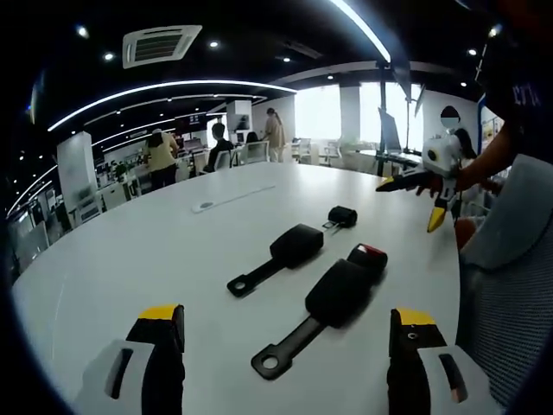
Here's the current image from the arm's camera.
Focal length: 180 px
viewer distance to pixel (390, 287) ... 0.21 m.
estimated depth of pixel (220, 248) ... 0.31 m.
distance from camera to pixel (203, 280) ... 0.24 m.
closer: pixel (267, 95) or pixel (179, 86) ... Pixel (179, 86).
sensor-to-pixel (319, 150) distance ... 3.92 m.
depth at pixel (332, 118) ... 3.93 m.
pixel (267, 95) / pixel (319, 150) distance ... 2.97 m.
